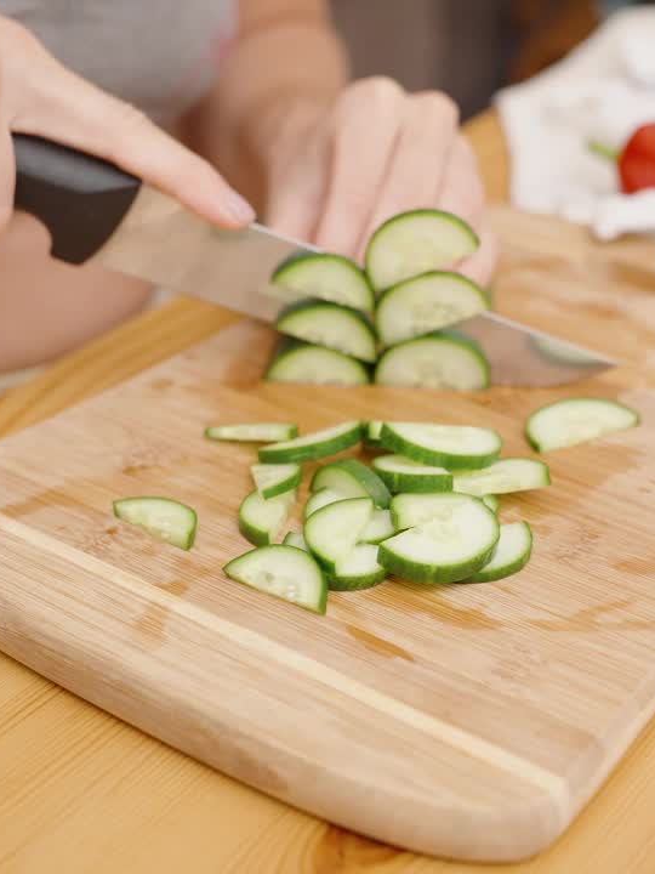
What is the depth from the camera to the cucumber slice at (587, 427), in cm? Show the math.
Opposite edges: (526, 440), (633, 409)
Real size parallel to the image plane ≈ 4.4 cm
Apparent size = √((633 − 526)² + (440 − 409)²) = 111 px
Focal length ≈ 2160 px
Depth = focal length × real size / apparent size = 2160 × 4.4 / 111 = 85.6 cm
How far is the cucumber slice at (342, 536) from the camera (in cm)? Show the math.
Opposite edges: (309, 551), (371, 499)
Real size parallel to the image plane ≈ 3.0 cm
Apparent size = √((371 − 309)² + (551 − 499)²) = 81 px
Depth = focal length × real size / apparent size = 2160 × 3.0 / 81 = 80.0 cm
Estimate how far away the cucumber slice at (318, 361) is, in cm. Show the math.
Opposite edges: (265, 369), (371, 375)
Real size parallel to the image plane ≈ 4.4 cm
Apparent size = √((371 − 265)² + (375 − 369)²) = 106 px
Depth = focal length × real size / apparent size = 2160 × 4.4 / 106 = 89.7 cm
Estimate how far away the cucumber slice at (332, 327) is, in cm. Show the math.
Opposite edges: (278, 316), (379, 348)
Real size parallel to the image plane ≈ 4.4 cm
Apparent size = √((379 − 278)² + (348 − 316)²) = 106 px
Depth = focal length × real size / apparent size = 2160 × 4.4 / 106 = 89.7 cm
